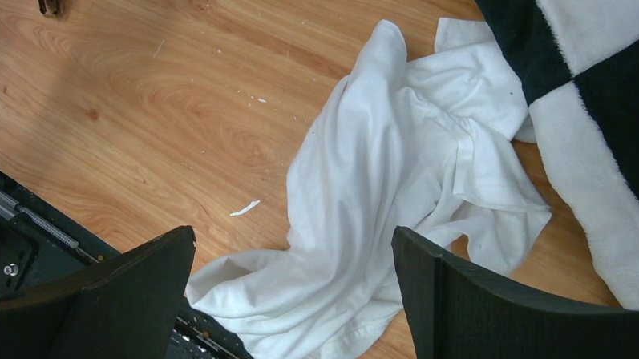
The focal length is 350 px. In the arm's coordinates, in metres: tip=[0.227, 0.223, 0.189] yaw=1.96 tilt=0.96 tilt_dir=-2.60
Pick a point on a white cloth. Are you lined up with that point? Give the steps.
White cloth: pixel (406, 162)
Spot straight below the gripper: (324, 229)
Error right in the image ≈ 0.057 m
Error up in the image ≈ 0.048 m
Image right, in the arm's axes = (cos(yaw), sin(yaw)) = (cos(1.96), sin(1.96)) = (-0.379, 0.925)
Image up, in the arm's axes = (-sin(yaw), cos(yaw)) = (-0.925, -0.379)
Move = error right * image right + error up * image up = 0.057 * (-0.379, 0.925) + 0.048 * (-0.925, -0.379) = (-0.066, 0.035) m
Goal = tip + move = (0.227, 0.223) + (-0.066, 0.035) = (0.161, 0.258) m
Distance to move = sqrt((-0.066)^2 + 0.035^2) = 0.075 m
Lined up (within 0.02 m)? 0.075 >= 0.02, so no
